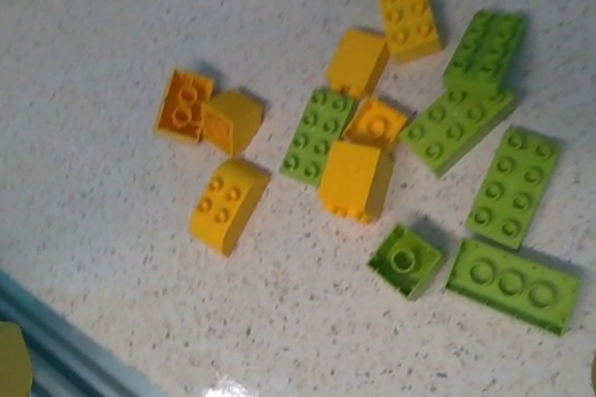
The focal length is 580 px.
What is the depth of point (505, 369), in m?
0.30
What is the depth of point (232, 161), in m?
0.40
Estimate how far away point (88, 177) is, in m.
0.47
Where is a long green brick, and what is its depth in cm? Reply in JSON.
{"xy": [519, 286], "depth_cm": 30.3}
